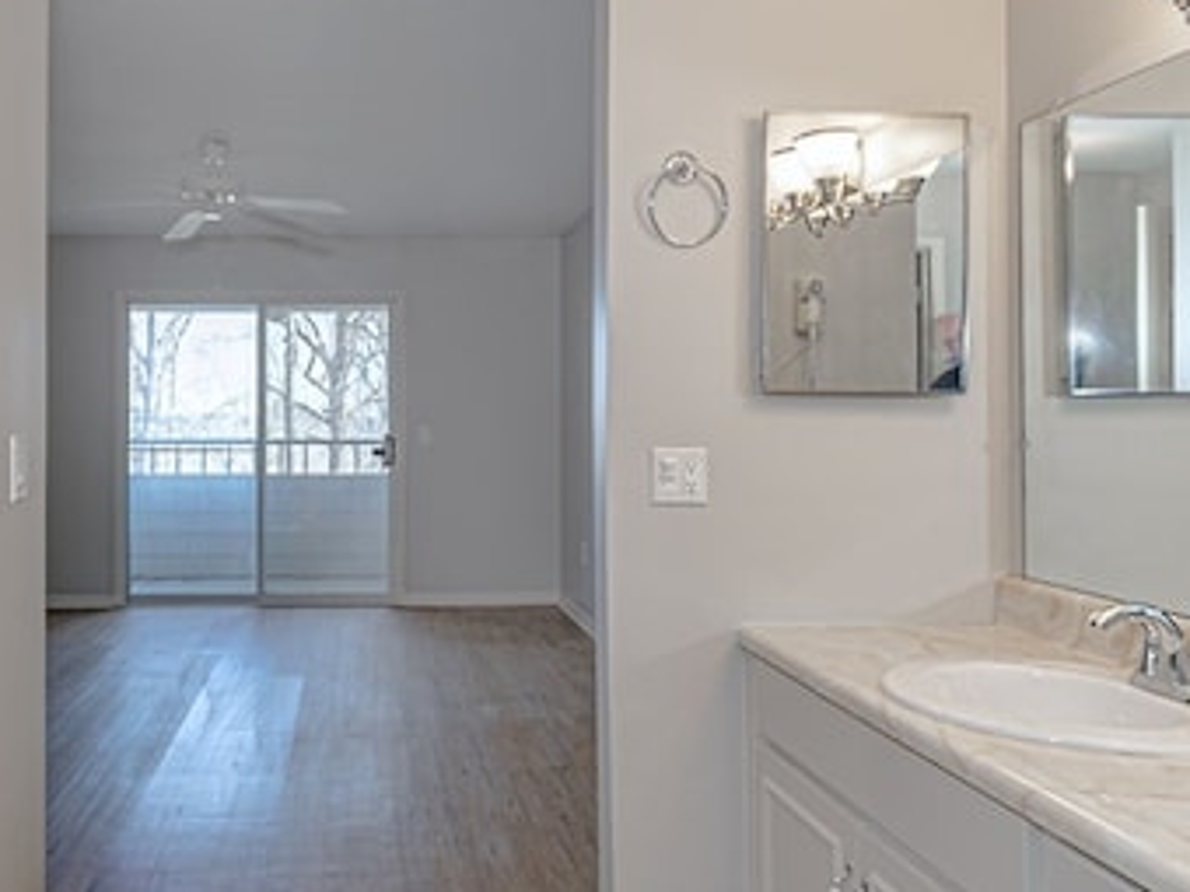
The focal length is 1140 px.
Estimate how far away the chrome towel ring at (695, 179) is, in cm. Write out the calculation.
Edge pixels: (684, 150), (684, 251)
Physical size ≈ 21.3 cm
Size in the image = 251 - 150 = 101 px
Depth = focal length · physical size / size in the image = 1140 · 21.3 / 101 = 240.4 cm
